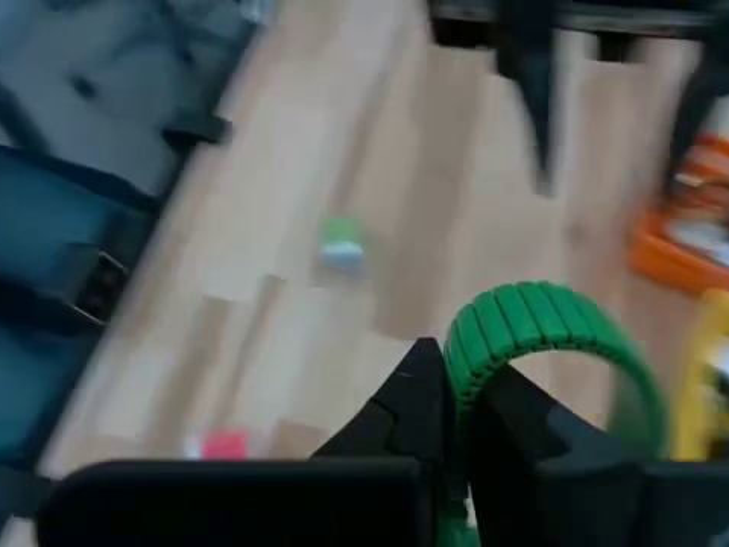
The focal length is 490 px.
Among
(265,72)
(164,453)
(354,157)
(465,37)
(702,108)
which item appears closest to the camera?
(702,108)

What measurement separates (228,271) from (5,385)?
17.0cm

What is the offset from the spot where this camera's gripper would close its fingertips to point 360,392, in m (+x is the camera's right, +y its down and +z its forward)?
(-0.021, 0.064, 0.235)

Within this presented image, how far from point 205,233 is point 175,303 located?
0.203ft

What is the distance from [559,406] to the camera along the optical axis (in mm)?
71

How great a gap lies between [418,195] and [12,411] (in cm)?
33.2

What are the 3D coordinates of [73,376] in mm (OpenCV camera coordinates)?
(-205, 73, 365)

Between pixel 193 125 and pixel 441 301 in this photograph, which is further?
pixel 193 125

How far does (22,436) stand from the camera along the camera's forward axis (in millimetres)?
349

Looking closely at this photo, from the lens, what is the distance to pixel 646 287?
14.09 inches

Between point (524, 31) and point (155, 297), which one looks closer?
point (524, 31)

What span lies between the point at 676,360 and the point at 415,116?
0.29 meters

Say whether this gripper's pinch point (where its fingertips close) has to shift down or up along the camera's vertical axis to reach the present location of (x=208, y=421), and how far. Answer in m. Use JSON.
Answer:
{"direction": "down", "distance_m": 0.082}

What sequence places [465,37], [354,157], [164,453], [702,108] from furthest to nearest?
[354,157], [164,453], [465,37], [702,108]

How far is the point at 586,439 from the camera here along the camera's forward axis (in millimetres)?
61

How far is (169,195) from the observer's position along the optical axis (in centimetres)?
42.6

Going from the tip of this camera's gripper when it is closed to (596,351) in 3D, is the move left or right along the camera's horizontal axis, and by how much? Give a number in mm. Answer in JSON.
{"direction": "right", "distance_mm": 20}

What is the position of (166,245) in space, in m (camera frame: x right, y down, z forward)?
(-0.157, -0.022, 0.406)

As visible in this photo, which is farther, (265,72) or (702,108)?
(265,72)

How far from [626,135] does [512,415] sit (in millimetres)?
433

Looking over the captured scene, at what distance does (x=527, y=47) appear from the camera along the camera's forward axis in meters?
0.20

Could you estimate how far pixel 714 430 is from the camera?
30.3 centimetres

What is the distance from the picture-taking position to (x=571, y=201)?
395 mm

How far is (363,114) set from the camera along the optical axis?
45.0 cm

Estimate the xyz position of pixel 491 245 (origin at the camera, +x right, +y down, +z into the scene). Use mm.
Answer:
(101, -22, 384)

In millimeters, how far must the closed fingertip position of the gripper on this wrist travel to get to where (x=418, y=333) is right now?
252
